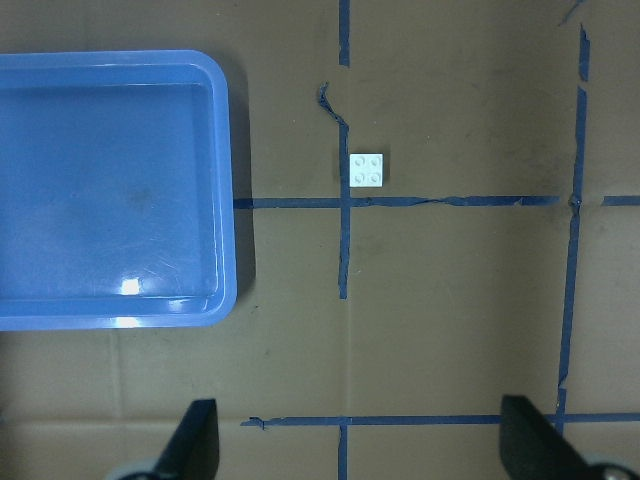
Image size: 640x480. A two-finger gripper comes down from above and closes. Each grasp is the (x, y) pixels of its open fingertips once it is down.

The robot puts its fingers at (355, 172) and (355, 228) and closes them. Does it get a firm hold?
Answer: No

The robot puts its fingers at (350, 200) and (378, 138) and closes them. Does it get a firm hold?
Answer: Yes

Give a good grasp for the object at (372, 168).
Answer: [[339, 170], [390, 170]]

